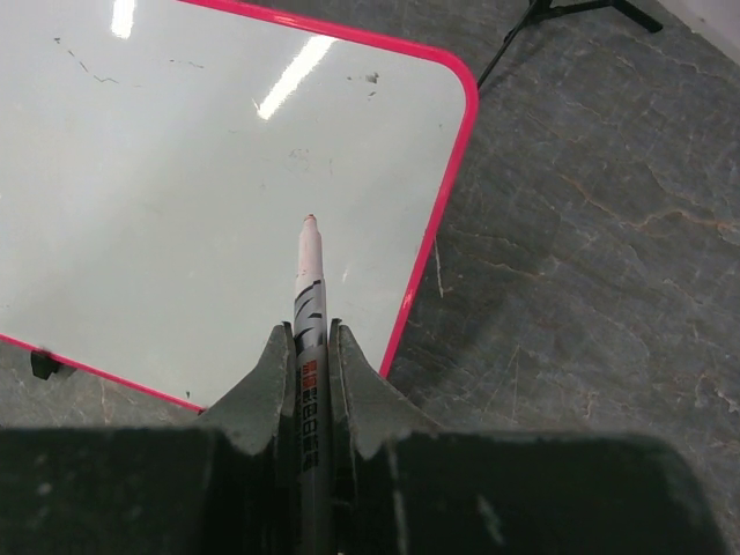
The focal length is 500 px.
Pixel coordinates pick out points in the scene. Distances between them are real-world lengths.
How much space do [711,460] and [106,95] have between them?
511 mm

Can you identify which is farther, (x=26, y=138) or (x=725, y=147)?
(x=725, y=147)

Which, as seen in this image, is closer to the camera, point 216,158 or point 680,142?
point 216,158

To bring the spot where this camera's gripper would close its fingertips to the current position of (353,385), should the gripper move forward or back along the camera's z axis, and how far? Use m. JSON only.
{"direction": "back", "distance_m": 0.054}

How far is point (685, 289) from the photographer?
44.1cm

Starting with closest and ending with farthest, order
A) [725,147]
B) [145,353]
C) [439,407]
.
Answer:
[145,353]
[439,407]
[725,147]

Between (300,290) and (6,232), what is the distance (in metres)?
0.307

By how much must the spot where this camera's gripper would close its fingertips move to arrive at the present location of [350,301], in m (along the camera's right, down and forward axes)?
(0.003, -0.002, 0.165)

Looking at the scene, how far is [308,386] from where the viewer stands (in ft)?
0.324

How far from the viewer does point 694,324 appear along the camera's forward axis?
43.6cm

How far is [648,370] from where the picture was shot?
430mm

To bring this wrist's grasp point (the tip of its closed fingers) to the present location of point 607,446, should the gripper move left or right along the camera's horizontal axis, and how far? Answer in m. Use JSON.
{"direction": "right", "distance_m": 0.032}

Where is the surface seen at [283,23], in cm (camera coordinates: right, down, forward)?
(-4.3, -12.5, 24.1)

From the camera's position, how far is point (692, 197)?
45.3 cm

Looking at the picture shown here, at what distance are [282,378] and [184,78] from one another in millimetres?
226

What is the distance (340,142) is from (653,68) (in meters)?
0.358

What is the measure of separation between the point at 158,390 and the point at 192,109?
236mm

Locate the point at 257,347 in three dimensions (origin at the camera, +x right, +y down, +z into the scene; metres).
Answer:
(-0.081, 0.050, 0.349)

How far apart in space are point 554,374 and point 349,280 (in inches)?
8.61

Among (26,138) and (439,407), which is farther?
(439,407)

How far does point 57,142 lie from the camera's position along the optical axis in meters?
0.295

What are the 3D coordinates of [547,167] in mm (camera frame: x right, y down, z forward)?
(155, -97, 456)

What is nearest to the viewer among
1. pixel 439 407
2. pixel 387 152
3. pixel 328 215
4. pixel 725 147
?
pixel 387 152

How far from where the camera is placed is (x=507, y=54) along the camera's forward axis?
47.3 cm

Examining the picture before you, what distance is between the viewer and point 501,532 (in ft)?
0.103

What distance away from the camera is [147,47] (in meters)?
0.258

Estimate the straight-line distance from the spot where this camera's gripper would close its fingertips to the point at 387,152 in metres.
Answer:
0.144
